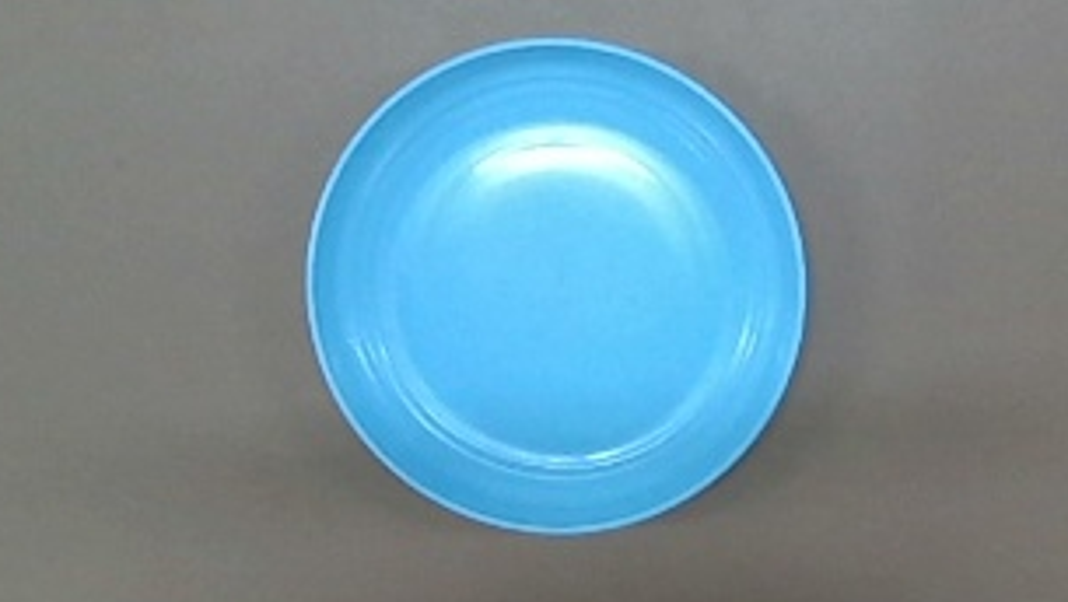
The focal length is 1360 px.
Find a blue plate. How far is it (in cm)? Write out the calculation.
Position in the image: (555, 281)
Opposite edges: (379, 110), (734, 464)
Span in pixels = sqrt((734 - 379)^2 + (464 - 110)^2) = 501 px
Physical span ≈ 19.9 cm
Depth = focal length * physical span / span in pixels = 1360 * 19.9 / 501 = 54.0 cm
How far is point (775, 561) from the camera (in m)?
0.587
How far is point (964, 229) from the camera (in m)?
0.563
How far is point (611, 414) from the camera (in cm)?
56.5
